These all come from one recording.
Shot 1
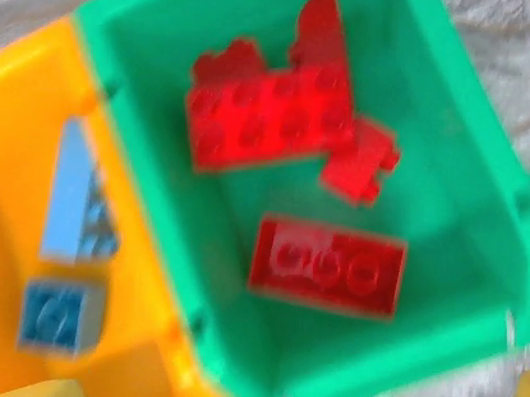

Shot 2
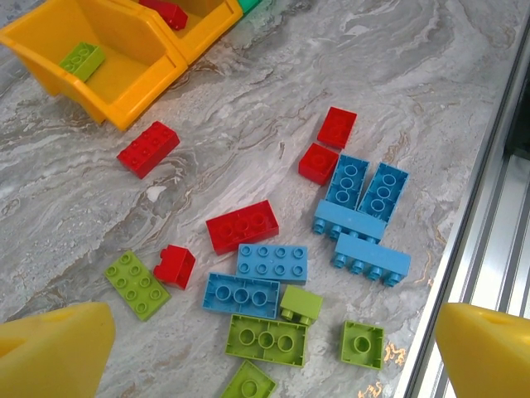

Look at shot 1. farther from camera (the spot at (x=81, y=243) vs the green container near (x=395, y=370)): The spot at (x=81, y=243)
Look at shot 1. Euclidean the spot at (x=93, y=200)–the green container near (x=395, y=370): 15.1 cm
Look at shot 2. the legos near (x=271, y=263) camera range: 29.4 cm
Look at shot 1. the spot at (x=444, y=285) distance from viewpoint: 22.1 cm
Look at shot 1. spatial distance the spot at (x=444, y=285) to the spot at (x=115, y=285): 16.3 cm
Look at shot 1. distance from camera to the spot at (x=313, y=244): 21.4 cm
